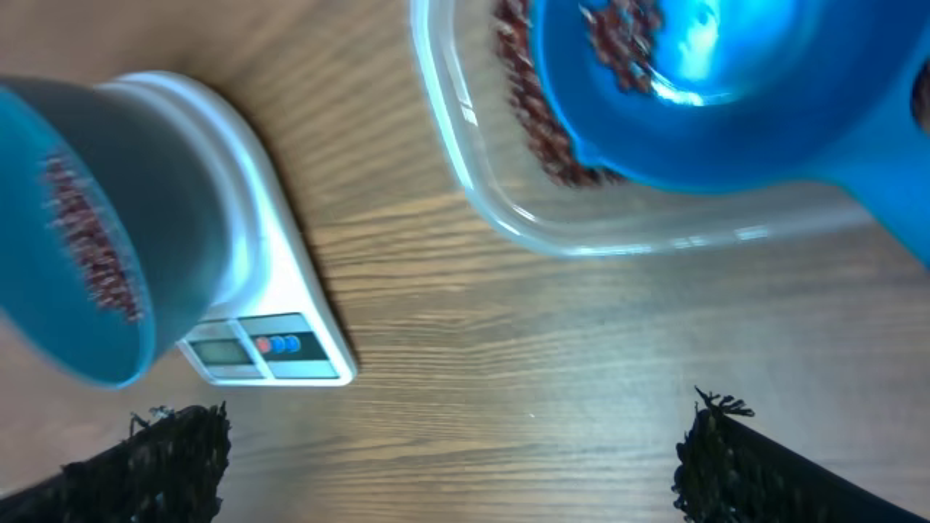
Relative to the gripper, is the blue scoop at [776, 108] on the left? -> No
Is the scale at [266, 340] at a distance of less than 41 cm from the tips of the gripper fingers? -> Yes
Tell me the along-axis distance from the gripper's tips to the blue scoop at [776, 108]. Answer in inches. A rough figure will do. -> 3
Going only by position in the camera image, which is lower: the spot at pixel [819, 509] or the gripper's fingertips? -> The spot at pixel [819, 509]
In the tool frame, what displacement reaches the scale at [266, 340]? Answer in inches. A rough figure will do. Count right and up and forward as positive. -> -5, -4, 8
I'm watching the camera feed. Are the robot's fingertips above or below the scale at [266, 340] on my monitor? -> Below
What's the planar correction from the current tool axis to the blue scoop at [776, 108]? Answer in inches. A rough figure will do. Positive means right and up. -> 4, 2
